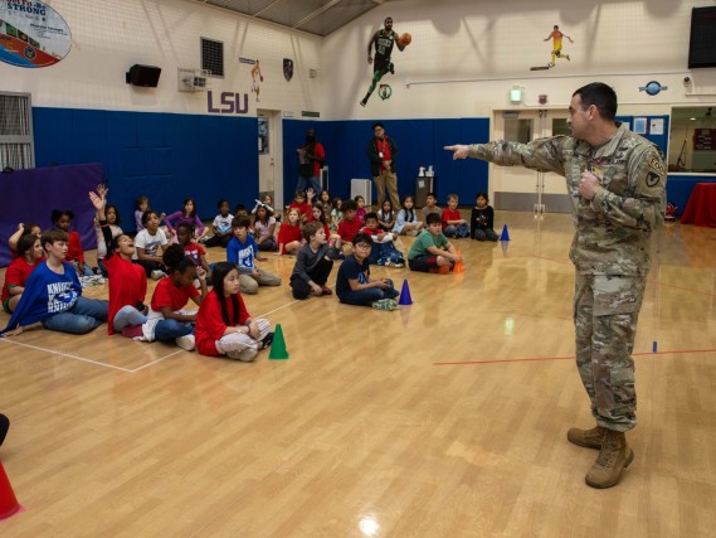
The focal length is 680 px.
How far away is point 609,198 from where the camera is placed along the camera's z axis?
366 centimetres

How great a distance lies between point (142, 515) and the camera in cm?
355

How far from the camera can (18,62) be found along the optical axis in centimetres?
1181

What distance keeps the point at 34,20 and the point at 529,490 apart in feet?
39.0

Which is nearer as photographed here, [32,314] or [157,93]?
[32,314]

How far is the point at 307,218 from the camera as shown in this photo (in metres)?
13.0

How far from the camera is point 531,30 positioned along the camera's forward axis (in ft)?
59.7

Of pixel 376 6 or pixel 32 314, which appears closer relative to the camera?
pixel 32 314

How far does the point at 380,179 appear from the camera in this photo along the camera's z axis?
1674 centimetres

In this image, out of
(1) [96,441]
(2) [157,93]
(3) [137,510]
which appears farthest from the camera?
(2) [157,93]

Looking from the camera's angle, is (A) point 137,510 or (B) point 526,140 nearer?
(A) point 137,510

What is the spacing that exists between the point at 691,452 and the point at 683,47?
15.1 m

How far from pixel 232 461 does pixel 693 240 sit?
12406 millimetres

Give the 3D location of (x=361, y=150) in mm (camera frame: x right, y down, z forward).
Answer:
(113, -3617, 20805)

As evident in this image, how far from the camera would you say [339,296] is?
8.36 m

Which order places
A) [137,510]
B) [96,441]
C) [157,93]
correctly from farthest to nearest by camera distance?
1. [157,93]
2. [96,441]
3. [137,510]

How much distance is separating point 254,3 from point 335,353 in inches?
521

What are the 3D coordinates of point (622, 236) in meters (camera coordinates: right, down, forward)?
(1.48, -0.18, 3.83)

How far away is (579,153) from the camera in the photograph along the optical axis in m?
4.02

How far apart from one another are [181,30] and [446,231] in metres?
7.52

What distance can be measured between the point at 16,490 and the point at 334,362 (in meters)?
2.90

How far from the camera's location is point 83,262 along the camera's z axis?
10.1 metres

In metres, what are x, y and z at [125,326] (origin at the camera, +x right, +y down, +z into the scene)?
(-2.40, 0.60, 6.97)
